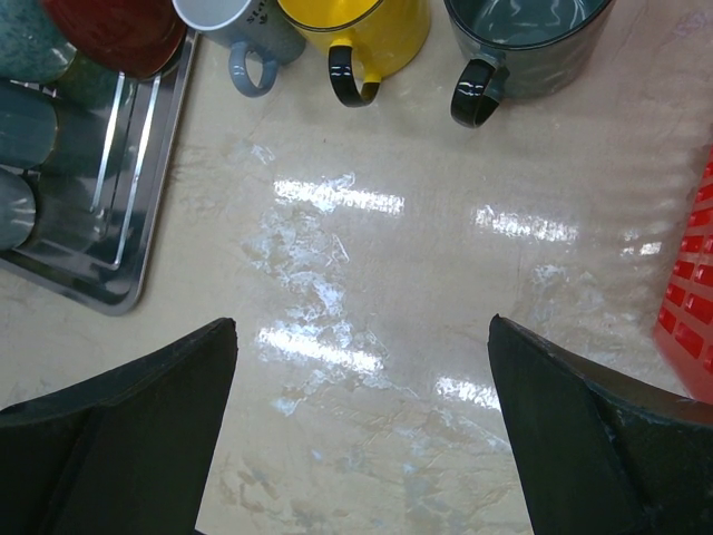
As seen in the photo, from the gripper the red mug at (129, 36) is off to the left.
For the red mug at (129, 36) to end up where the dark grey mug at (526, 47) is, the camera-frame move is 0.28m to the right, 0.08m down and 0.14m back.
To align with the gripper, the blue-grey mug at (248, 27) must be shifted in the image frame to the right.
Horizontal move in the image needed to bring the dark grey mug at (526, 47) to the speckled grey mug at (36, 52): left.
